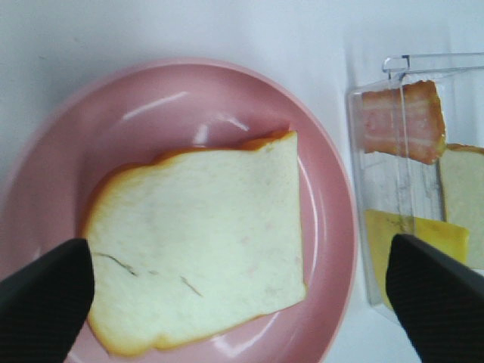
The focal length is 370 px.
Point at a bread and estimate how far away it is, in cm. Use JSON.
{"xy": [192, 232], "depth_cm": 18.8}
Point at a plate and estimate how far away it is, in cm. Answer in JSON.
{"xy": [152, 109], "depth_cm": 19.5}
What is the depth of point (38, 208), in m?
0.17
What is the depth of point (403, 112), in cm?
23.6
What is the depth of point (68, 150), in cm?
17.6
